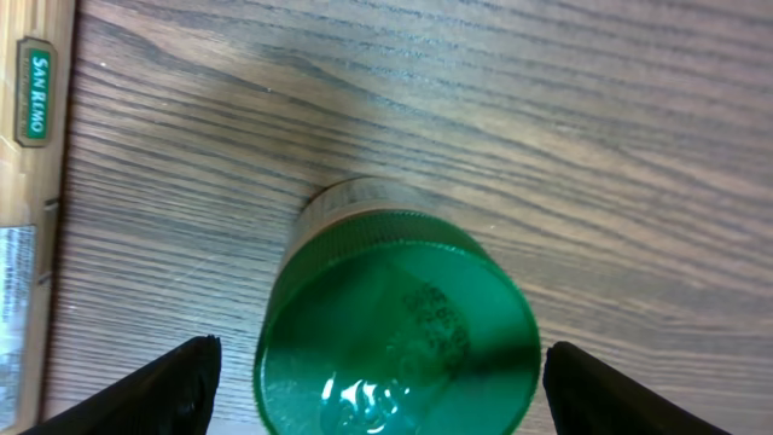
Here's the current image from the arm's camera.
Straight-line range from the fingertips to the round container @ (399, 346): 0.8 in.
